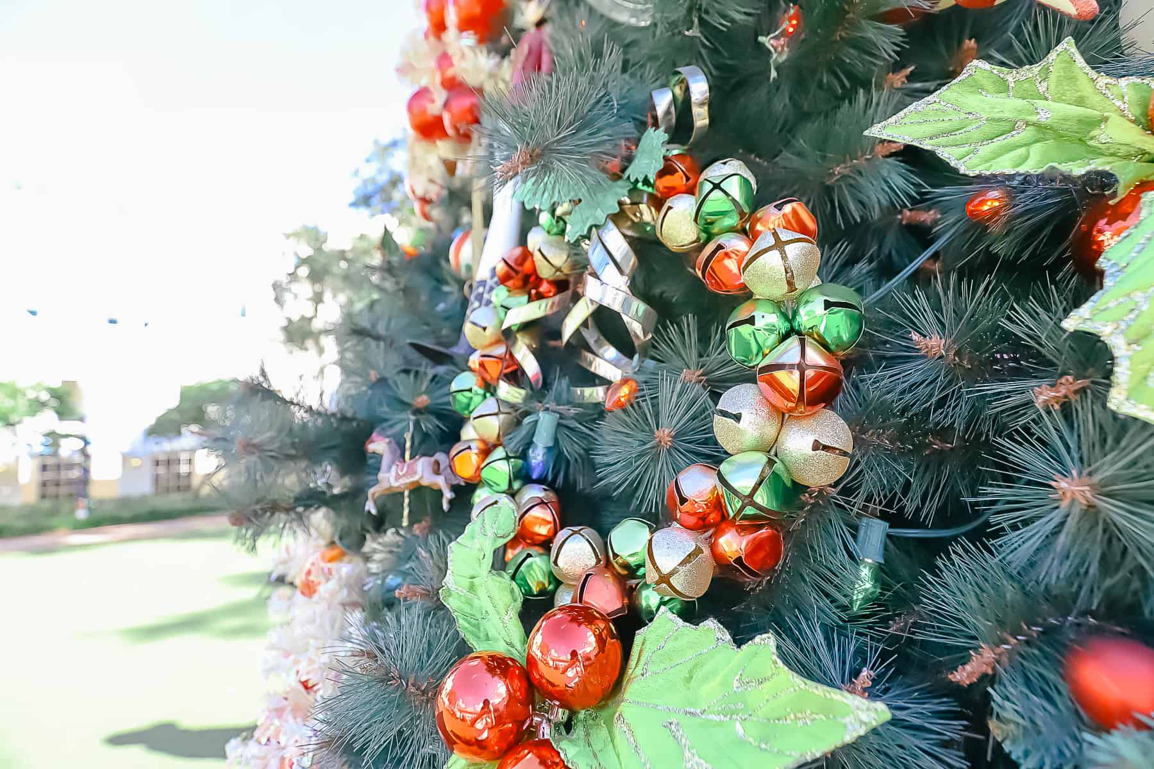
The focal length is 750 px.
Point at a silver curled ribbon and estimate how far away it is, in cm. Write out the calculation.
Position in the image: (617, 300)
Endpoints: (600, 401), (611, 222)
Apparent size = sqrt((611 - 600)**2 + (401 - 222)**2) = 179 px
Real size ~ 14.4 cm
Distance = focal length * real size / apparent size = 750 * 14.4 / 179 = 60.3 cm
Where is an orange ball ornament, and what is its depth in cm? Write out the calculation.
Position in the image: (574, 656)
Endpoints: (574, 603), (575, 709)
Apparent size = sqrt((575 - 574)**2 + (709 - 603)**2) = 106 px
Real size ~ 6.4 cm
Distance = focal length * real size / apparent size = 750 * 6.4 / 106 = 45.3 cm
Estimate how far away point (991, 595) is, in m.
0.407
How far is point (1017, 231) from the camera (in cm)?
49.8
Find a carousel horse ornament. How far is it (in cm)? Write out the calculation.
Position in the image: (408, 471)
Endpoints: (365, 450), (463, 482)
Apparent size = sqrt((463 - 365)**2 + (482 - 450)**2) = 103 px
Real size ~ 9.9 cm
Distance = focal length * real size / apparent size = 750 * 9.9 / 103 = 72.1 cm
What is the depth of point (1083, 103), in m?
0.413
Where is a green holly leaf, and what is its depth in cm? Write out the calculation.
Position in the image: (485, 586)
Endpoints: (478, 516), (492, 650)
Apparent size = sqrt((492 - 478)**2 + (650 - 516)**2) = 135 px
Real size ~ 9.2 cm
Distance = focal length * real size / apparent size = 750 * 9.2 / 135 = 51.1 cm
